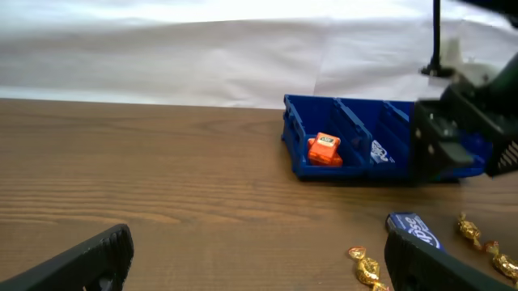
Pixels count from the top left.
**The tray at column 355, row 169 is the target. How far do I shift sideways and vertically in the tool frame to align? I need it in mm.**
right: 132, down: 126

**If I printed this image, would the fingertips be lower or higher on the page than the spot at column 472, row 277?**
higher

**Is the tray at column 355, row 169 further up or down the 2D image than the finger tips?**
up

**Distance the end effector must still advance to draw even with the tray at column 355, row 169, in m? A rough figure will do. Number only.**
0.26

